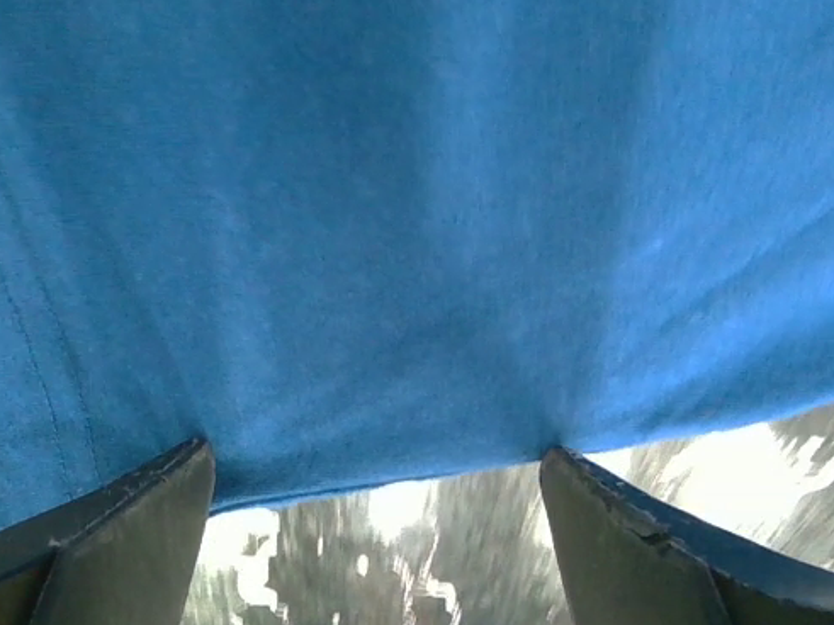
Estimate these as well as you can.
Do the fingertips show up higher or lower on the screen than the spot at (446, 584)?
Higher.
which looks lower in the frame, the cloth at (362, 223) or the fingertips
The fingertips.
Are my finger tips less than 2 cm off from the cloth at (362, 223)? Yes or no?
No.
